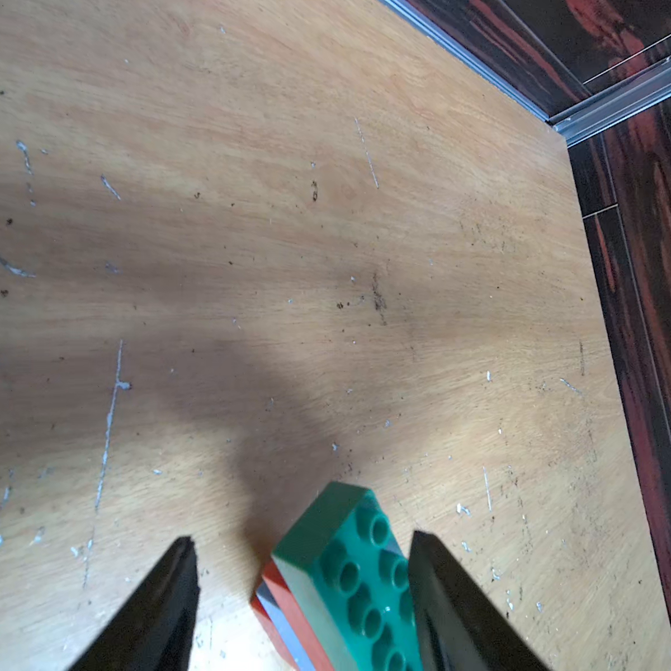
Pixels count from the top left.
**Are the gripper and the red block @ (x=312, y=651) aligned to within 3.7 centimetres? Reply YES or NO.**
NO

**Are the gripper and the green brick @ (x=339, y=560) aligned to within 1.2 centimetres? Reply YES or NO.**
NO

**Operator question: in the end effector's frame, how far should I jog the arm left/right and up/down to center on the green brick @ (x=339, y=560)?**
1.3 centimetres right, then 2.2 centimetres down

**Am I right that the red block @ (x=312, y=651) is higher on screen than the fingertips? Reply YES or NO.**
NO

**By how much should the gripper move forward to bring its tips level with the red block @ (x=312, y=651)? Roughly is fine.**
1 centimetre

